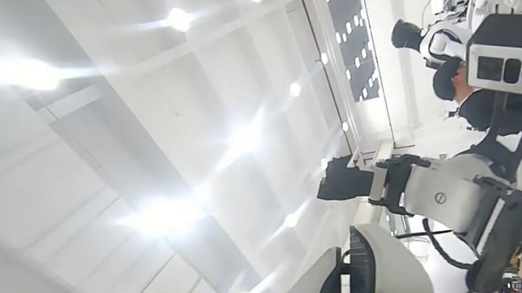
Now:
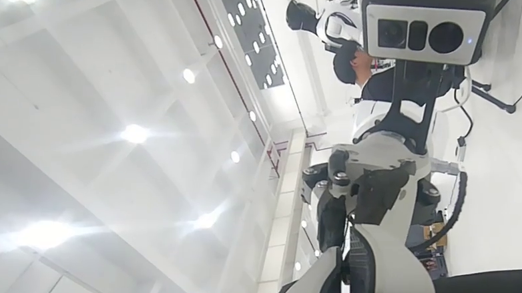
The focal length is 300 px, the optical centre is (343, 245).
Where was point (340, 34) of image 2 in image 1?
[443, 50]
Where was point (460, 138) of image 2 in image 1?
out of view
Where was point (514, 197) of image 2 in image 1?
out of view
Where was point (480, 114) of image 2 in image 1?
out of view
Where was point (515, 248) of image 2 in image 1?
out of view
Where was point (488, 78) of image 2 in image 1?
out of view
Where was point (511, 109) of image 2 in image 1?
out of view
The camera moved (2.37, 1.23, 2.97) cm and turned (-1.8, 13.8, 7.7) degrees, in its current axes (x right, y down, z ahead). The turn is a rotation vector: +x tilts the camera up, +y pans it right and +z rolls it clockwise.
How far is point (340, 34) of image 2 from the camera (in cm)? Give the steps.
In image 1: (443, 50)
Lens distortion: small
Corrected for the turn = (443, 50) rotated by (1.8, -13.8, -7.7) degrees = (342, 38)
Parallax in y = 38 − 34 = 4 px, too small to triangulate
Depth by eye ≈ 221.1 cm
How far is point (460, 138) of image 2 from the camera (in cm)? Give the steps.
In image 1: out of view, so can't triangulate
Depth by eye ≈ 328.0 cm
